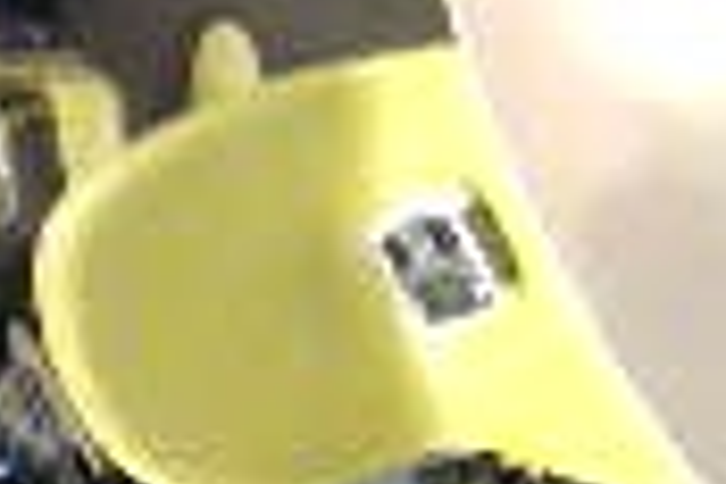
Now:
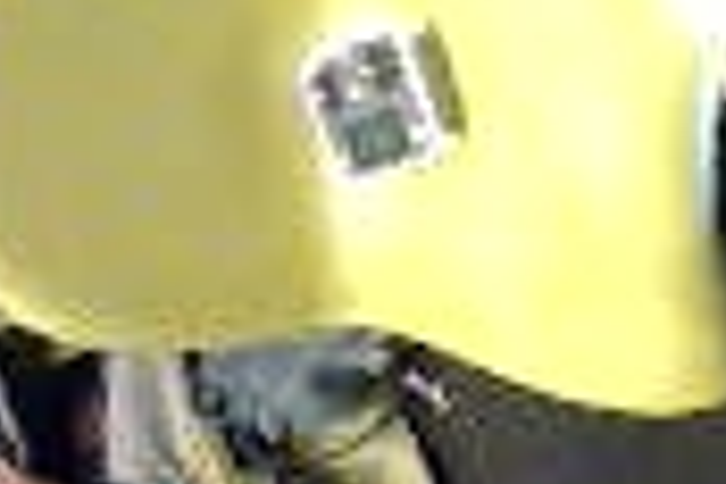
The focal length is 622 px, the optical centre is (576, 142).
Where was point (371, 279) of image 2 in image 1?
[455, 412]
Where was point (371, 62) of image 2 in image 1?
[430, 233]
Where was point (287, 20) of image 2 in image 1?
[353, 205]
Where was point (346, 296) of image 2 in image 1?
[435, 428]
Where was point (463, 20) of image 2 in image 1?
[502, 190]
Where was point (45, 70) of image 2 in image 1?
[153, 291]
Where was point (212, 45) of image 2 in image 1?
[289, 235]
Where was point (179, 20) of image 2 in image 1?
[257, 223]
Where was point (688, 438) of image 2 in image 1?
out of view
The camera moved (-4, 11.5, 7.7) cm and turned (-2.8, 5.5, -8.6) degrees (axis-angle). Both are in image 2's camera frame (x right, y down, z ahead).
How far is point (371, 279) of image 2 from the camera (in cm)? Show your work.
Same point in image 1: (455, 412)
Lens distortion: too large to triangulate
Depth by eye: about 65.3 cm
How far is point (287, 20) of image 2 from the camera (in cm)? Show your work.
Same point in image 1: (353, 205)
Lens distortion: too large to triangulate
Depth by eye: about 61.8 cm
